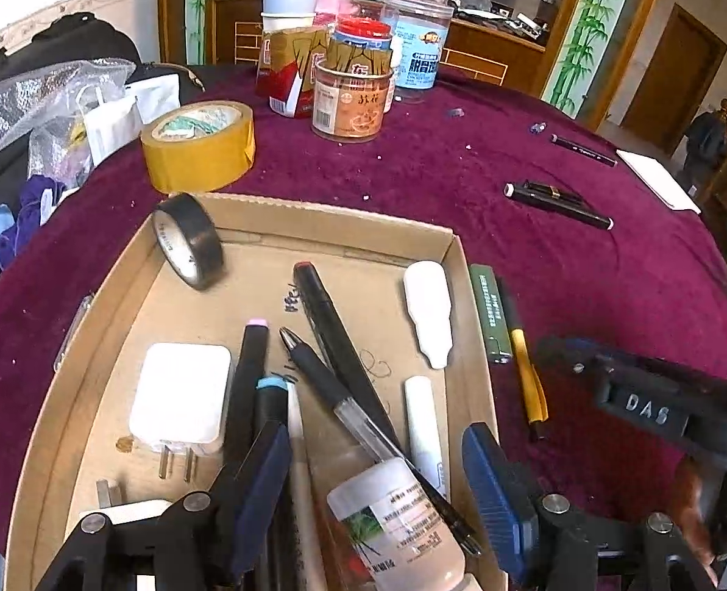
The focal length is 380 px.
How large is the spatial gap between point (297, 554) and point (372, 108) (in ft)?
1.284

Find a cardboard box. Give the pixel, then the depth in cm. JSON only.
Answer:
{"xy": [467, 300], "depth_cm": 20.6}

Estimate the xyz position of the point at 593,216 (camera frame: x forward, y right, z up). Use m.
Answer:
(0.365, 0.263, 0.096)

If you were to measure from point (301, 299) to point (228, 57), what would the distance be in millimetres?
1453

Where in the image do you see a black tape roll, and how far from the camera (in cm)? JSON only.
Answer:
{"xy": [189, 243], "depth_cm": 19.5}

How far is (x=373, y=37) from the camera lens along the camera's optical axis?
30.8 cm

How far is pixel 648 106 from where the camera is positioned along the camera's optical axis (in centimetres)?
312.3

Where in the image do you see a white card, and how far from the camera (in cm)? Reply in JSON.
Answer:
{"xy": [659, 179], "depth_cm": 56.1}

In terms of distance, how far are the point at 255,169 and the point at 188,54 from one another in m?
1.534

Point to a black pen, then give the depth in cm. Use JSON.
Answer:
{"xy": [558, 206], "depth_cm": 36.3}

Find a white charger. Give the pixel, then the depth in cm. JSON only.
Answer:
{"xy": [180, 398], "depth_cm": 15.2}

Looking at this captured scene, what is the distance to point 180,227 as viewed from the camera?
193 mm

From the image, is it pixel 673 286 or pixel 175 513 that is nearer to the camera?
pixel 175 513

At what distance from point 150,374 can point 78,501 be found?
8.3 cm

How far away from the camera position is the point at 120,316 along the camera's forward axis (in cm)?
19.0

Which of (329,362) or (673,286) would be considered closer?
(329,362)

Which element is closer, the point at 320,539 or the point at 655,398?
the point at 655,398

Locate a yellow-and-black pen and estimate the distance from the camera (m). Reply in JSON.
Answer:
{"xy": [528, 374], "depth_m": 0.220}

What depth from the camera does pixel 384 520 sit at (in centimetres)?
10.7

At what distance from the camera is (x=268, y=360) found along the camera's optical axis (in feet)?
0.653

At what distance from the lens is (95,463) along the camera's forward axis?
143mm

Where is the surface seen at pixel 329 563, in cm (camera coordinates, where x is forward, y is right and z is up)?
(13.2, -1.6, -11.6)

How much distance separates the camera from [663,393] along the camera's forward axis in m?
0.108
